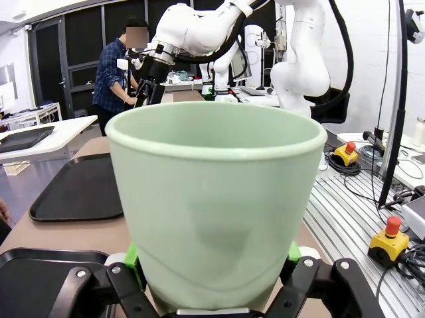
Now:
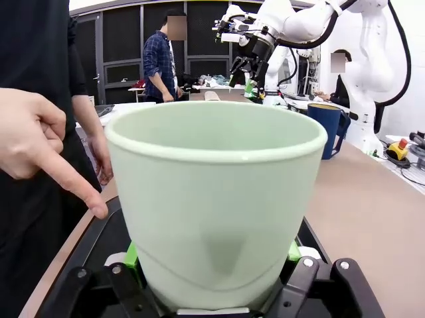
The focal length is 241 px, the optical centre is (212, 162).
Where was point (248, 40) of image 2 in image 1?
[141, 63]
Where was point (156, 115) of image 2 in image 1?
moved
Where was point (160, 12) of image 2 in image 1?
[121, 12]
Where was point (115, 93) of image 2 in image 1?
[80, 97]
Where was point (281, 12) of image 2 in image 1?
[180, 25]
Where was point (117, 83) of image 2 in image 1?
[83, 86]
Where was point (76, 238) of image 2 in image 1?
out of view
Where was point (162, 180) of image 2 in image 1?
on the gripper
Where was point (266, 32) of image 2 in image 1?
[161, 51]
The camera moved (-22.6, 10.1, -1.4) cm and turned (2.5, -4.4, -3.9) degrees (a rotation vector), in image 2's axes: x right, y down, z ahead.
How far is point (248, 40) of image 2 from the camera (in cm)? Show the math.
In image 1: (141, 63)
Lens distortion: too large to triangulate
Estimated depth ≈ 63.0 cm
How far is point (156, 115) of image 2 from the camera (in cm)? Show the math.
In image 1: it moved, so can't triangulate
Estimated depth ≈ 11.3 cm
